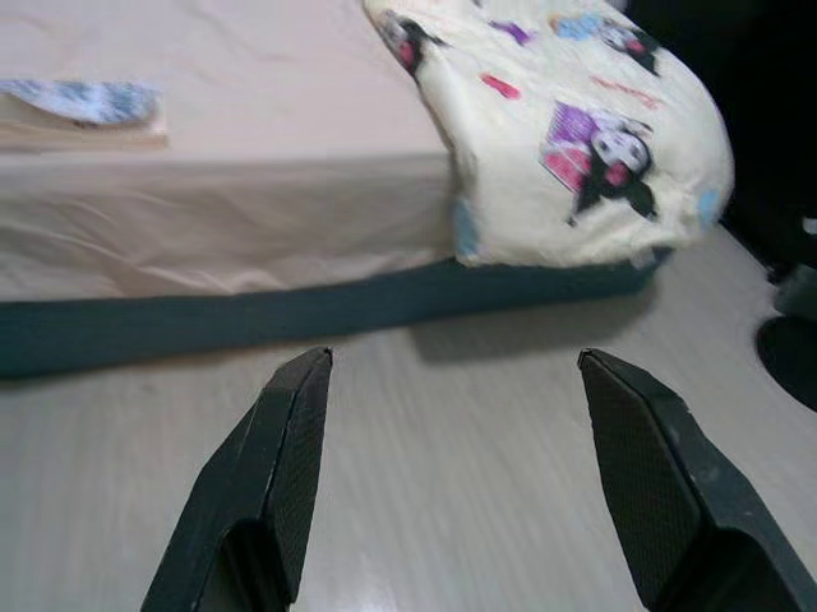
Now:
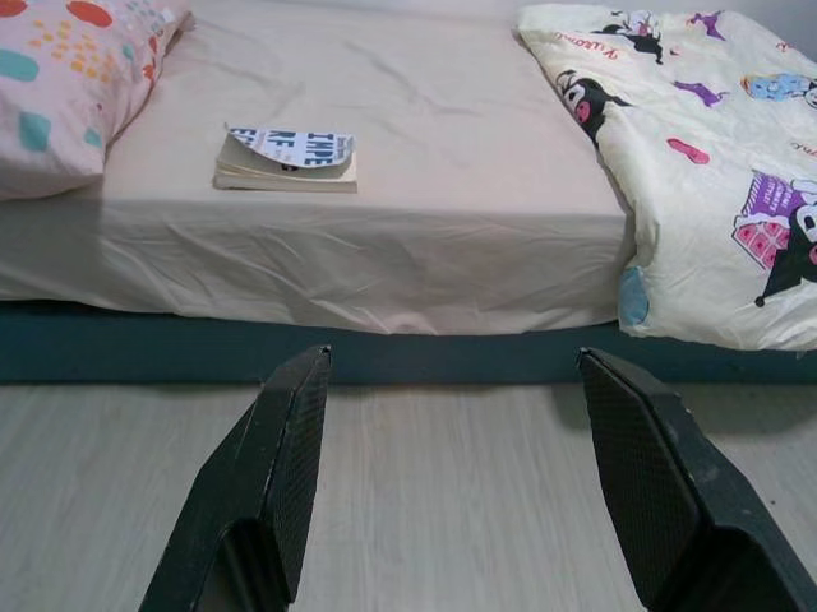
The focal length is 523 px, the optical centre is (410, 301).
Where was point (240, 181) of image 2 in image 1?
[24, 142]
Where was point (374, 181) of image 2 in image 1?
[188, 134]
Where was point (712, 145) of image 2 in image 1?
[523, 81]
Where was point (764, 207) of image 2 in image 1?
[566, 135]
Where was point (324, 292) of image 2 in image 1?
[151, 258]
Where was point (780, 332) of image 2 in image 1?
[591, 247]
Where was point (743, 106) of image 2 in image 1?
[550, 44]
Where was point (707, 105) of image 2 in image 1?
[520, 43]
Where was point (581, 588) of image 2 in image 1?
[446, 504]
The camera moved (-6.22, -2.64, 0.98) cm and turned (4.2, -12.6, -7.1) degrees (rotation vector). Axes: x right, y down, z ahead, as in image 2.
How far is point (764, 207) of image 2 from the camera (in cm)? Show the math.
In image 1: (566, 135)
Lens distortion: small
Without the rotation = (566, 135) rotated by (-4.2, 12.6, 7.1) degrees = (717, 191)
Disparity in x = 717 - 764 = -47 px
Pixels from centre = 717 - 410 = 307 px
Depth = (focal length * move right - pixels from centre * move ahead) / disparity = (523 * (-6.22) - 307 * 0.98) / (-47) = (-3253.06 - 300.86) / (-47) = -3553.92 / (-47) = 75.6 cm
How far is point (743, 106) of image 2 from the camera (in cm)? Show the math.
In image 1: (550, 44)
Lens distortion: small
Without the rotation = (550, 44) rotated by (-4.2, 12.6, 7.1) degrees = (707, 96)
Disparity in x = 707 - 743 = -36 px
Pixels from centre = 707 - 410 = 297 px
Depth = (focal length * move right - pixels from centre * move ahead) / disparity = (523 * (-6.22) - 297 * 0.98) / (-36) = (-3253.06 - 291.06) / (-36) = -3544.12 / (-36) = 98.4 cm
